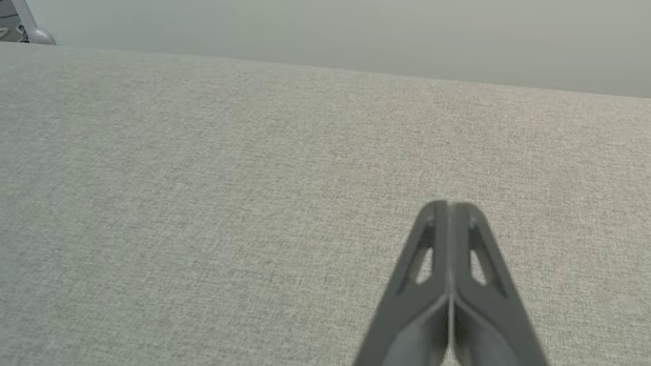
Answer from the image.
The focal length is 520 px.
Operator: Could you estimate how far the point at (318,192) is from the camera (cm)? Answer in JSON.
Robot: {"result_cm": 32.4}
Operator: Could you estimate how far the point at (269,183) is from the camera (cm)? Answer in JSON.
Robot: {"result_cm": 33.5}
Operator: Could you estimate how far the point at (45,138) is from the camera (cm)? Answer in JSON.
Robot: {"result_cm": 39.9}
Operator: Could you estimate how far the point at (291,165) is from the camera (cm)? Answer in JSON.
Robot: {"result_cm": 34.8}
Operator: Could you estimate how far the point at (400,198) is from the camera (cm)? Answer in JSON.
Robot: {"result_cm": 31.2}
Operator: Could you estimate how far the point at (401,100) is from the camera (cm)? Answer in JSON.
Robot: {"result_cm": 41.7}
